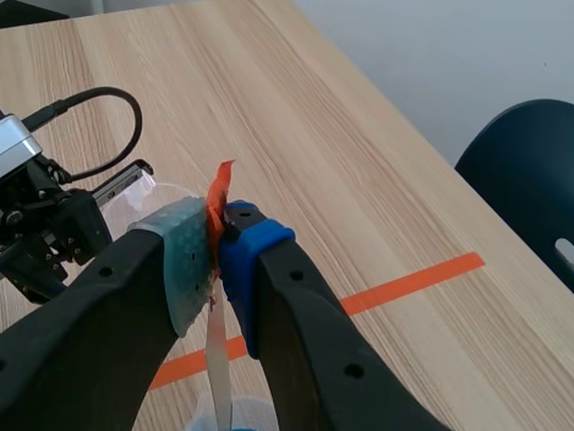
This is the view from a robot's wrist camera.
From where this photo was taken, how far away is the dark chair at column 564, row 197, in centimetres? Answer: Measured from the camera, the dark chair at column 564, row 197 is 60.6 centimetres away.
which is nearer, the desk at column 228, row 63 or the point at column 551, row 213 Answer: Of the desk at column 228, row 63 and the point at column 551, row 213, the one in front from the camera's view is the point at column 551, row 213.
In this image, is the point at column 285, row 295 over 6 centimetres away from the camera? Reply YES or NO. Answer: YES
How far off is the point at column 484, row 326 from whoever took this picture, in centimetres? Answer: The z-distance from the camera to the point at column 484, row 326 is 48.2 centimetres.
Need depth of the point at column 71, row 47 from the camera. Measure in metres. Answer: Along the camera's viewing axis, the point at column 71, row 47 is 0.751 metres out.
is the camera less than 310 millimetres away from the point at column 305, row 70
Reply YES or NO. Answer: NO
